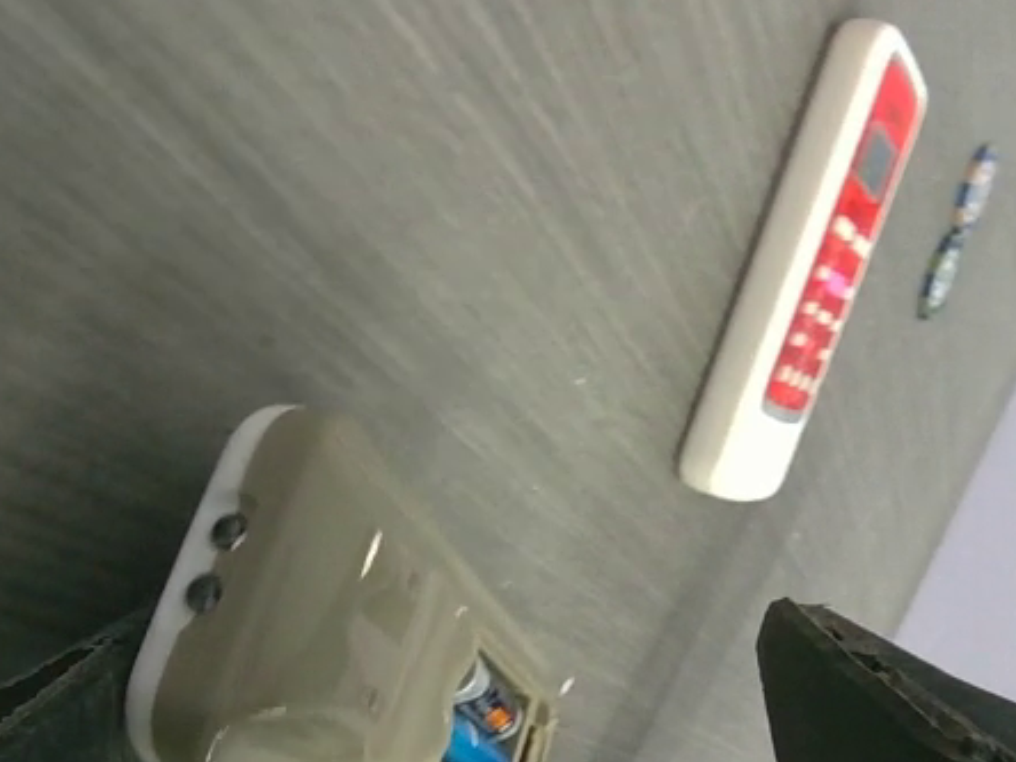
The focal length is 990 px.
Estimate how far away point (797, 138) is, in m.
0.263
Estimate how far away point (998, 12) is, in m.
0.376
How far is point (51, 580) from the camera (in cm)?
13.0
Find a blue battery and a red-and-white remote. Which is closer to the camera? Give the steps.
Blue battery: pixel (477, 758), depth ≈ 17.0 cm
Red-and-white remote: pixel (868, 94), depth ≈ 25.7 cm
Depths: 17.0 < 25.7
Closer: blue battery
